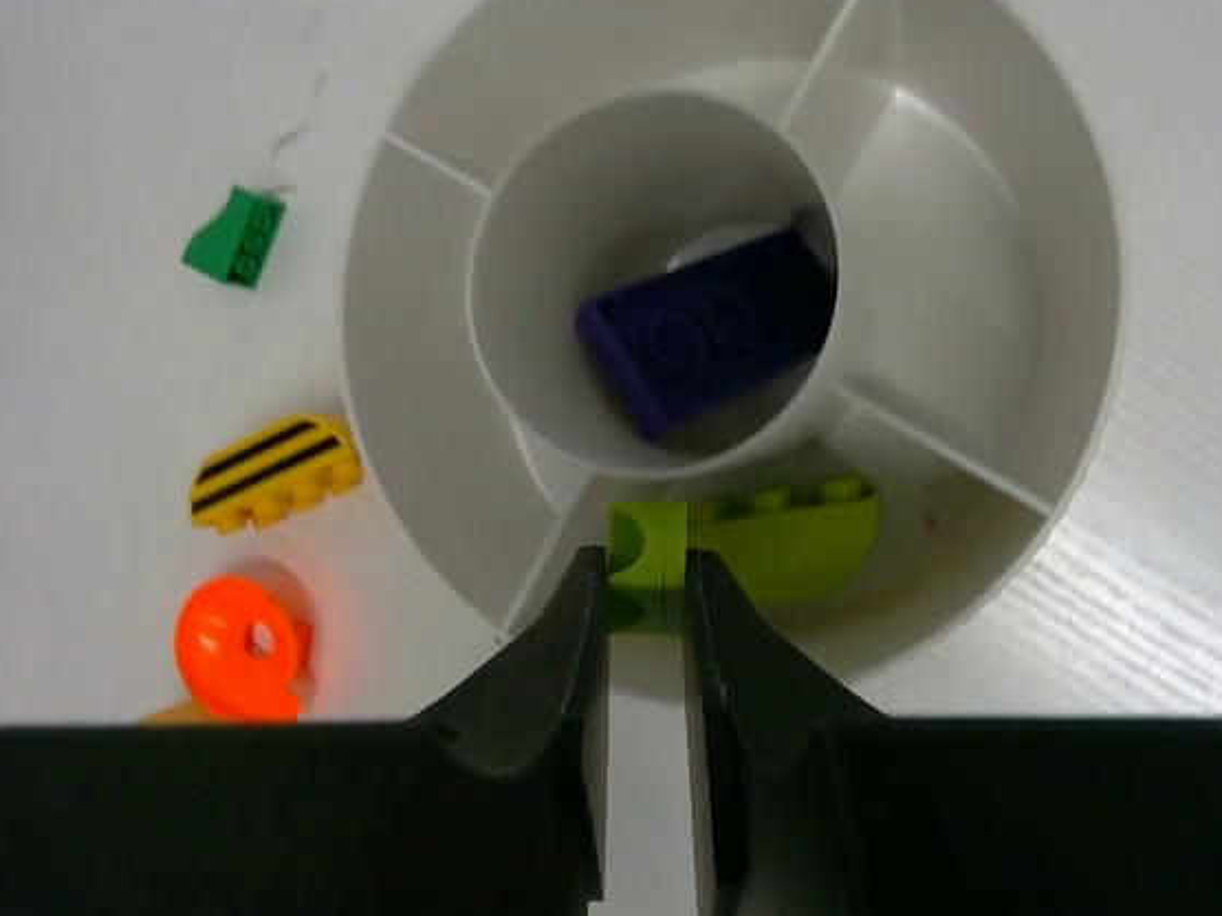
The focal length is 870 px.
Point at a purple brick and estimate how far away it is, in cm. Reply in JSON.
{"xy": [690, 337], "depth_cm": 17.7}
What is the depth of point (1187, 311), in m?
0.219
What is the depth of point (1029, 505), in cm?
15.0
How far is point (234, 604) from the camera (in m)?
0.285
